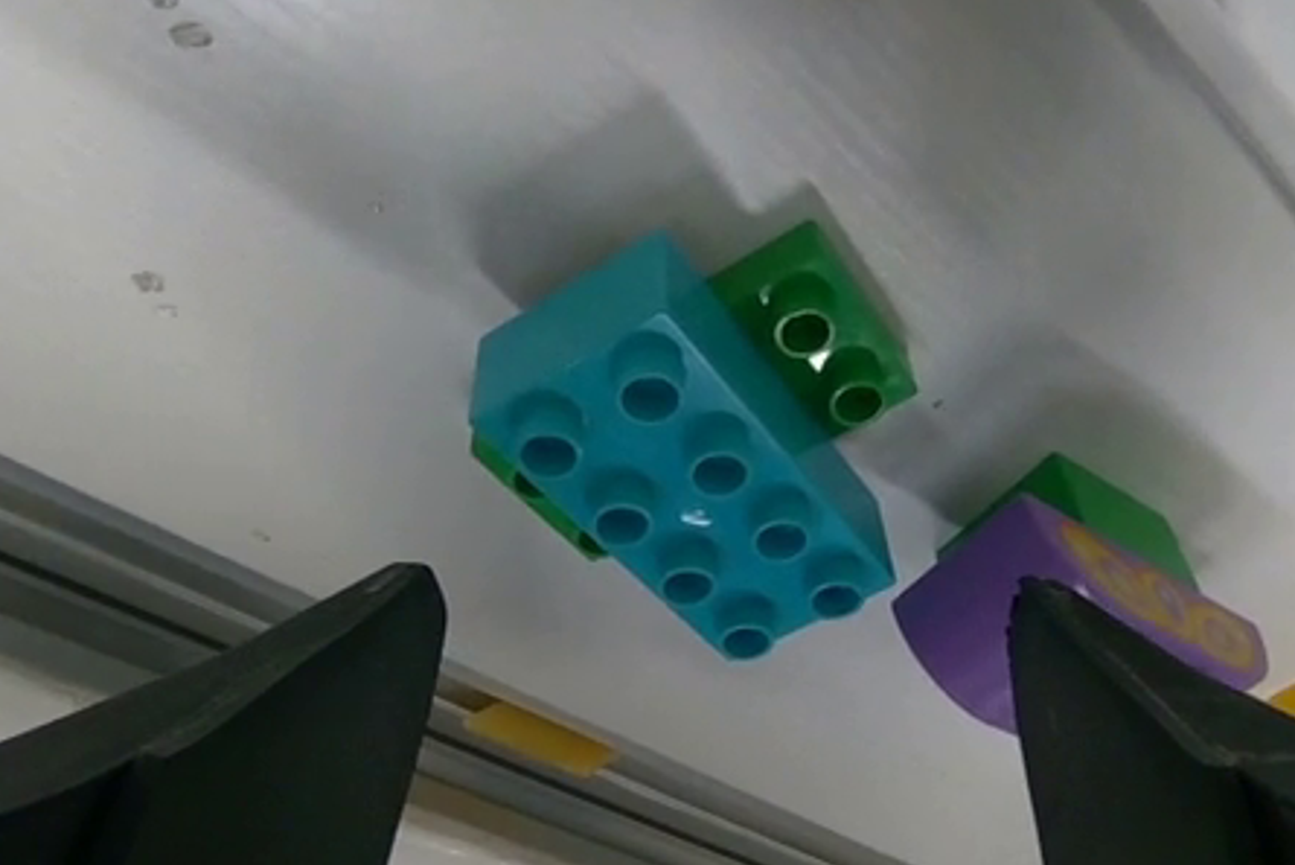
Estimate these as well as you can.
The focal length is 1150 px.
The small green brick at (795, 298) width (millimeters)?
~16 mm.
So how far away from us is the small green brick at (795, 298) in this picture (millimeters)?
~162 mm.
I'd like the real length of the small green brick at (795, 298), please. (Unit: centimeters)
~3 cm.
